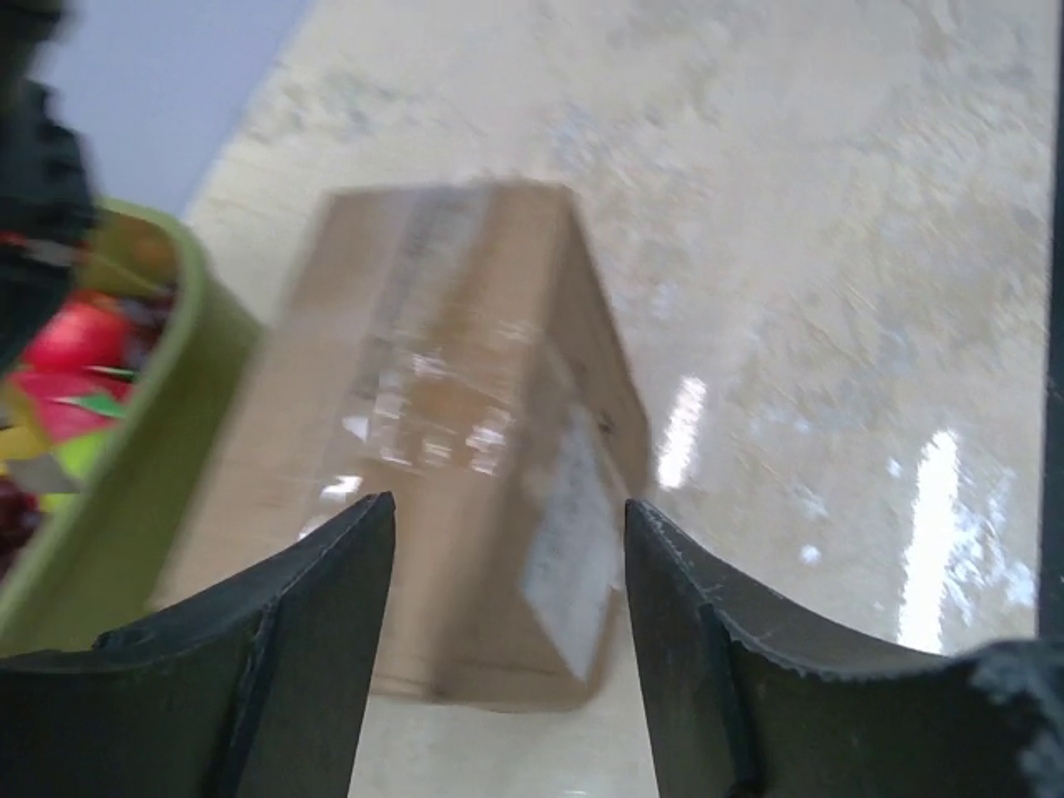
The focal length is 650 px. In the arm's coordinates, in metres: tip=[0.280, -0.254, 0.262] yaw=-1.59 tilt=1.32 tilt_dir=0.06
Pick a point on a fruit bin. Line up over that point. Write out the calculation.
Fruit bin: pixel (83, 577)
Going straight down, the gripper lands at: (651, 640)
Offset right in the picture ≈ -0.249 m
Offset up in the picture ≈ 0.020 m
Picture right, in the arm's axes = (cos(yaw), sin(yaw)) = (cos(-1.59), sin(-1.59)) = (-0.019, -1.000)
Picture up, in the arm's axes = (-sin(yaw), cos(yaw)) = (1.000, -0.019)
Move = offset right × picture right + offset up × picture up = -0.249 × (-0.019, -1.000) + 0.020 × (1.000, -0.019) = (0.025, 0.249) m
Goal = tip + move = (0.280, -0.254) + (0.025, 0.249) = (0.305, -0.005) m
Distance to move = √(0.025² + 0.249²) = 0.250 m
Already lined up (within 0.02 m)? 0.250 ≥ 0.02, so no
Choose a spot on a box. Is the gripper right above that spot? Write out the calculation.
Box: pixel (441, 366)
Going straight down, the gripper lands at: (651, 640)
Offset right in the picture ≈ -0.034 m
Offset up in the picture ≈ 0.060 m
Picture right, in the arm's axes = (cos(yaw), sin(yaw)) = (cos(-1.59), sin(-1.59)) = (-0.019, -1.000)
Picture up, in the arm's axes = (-sin(yaw), cos(yaw)) = (1.000, -0.019)
Move = offset right × picture right + offset up × picture up = -0.034 × (-0.019, -1.000) + 0.060 × (1.000, -0.019) = (0.061, 0.033) m
Goal = tip + move = (0.280, -0.254) + (0.061, 0.033) = (0.341, -0.221) m
Distance to move = √(0.061² + 0.033²) = 0.069 m
Lined up (within 0.02 m)? 0.069 ≥ 0.02, so no
